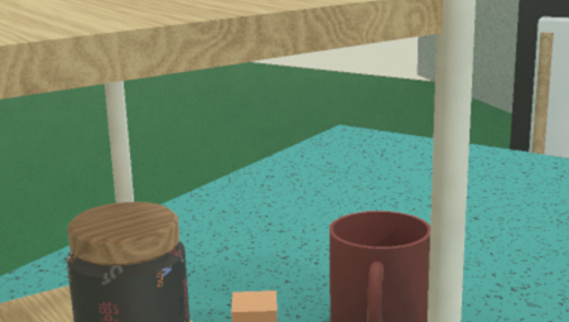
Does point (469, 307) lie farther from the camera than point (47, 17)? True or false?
True.
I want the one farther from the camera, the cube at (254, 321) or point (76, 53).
The cube at (254, 321).
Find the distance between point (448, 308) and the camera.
41.1 centimeters.
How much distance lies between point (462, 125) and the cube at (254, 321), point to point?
32.7 centimeters.
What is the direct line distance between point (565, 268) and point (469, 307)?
12.4 centimeters.
